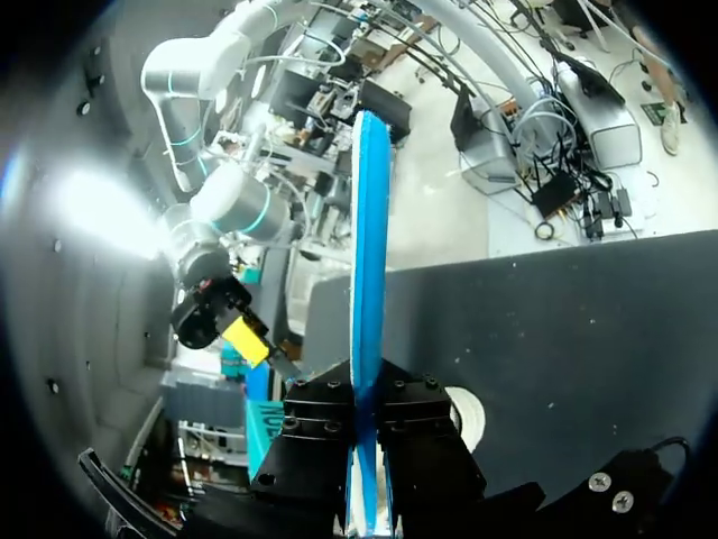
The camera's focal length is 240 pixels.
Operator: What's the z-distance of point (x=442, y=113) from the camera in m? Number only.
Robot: 1.46
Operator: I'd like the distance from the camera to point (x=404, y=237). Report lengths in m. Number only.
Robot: 1.59
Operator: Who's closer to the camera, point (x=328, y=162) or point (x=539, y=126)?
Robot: point (x=539, y=126)
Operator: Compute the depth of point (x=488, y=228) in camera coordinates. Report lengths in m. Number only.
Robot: 0.93
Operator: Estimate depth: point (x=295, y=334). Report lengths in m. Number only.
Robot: 1.26
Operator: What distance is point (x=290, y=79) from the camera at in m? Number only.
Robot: 1.41
